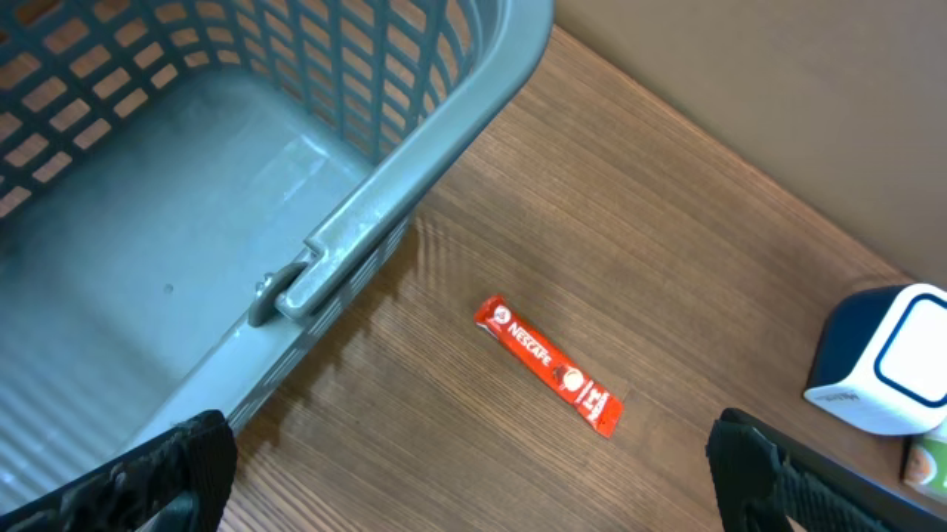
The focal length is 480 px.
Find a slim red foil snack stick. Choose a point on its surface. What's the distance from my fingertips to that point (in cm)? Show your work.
Where the fingertips would meet: at (469, 436), depth ≈ 9.5 cm
Slim red foil snack stick: at (600, 407), depth ≈ 42.0 cm
Ahead = object depth − fingertip depth = 42.0 − 9.5 = 32.5 cm
Right of the fingertips ≈ 11.1 cm
Down from the fingertips ≈ 8.9 cm
Distance = √(ahead² + right² + down²) = √(32.5² + 11.1² + 8.9²) = 35.5 cm
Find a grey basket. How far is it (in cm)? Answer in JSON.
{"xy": [222, 124], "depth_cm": 41.6}
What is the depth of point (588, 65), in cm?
52.1
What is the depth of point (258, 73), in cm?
41.7
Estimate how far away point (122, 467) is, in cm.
6.9
